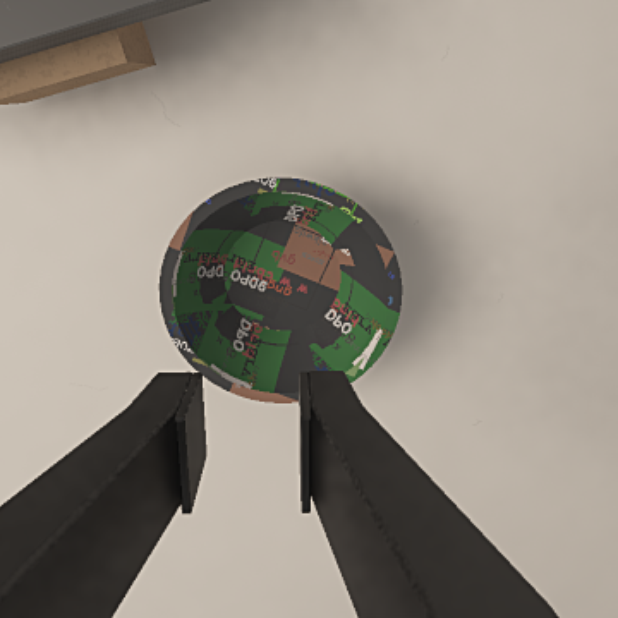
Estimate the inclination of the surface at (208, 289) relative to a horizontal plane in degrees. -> 53 degrees
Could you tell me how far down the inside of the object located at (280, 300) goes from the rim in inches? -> 1.0 in
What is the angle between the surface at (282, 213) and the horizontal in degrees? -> 50 degrees
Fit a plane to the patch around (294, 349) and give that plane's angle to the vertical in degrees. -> 37 degrees
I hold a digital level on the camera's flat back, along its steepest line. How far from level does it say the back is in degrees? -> 23 degrees
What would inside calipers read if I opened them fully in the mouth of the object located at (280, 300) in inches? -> 3.2 in
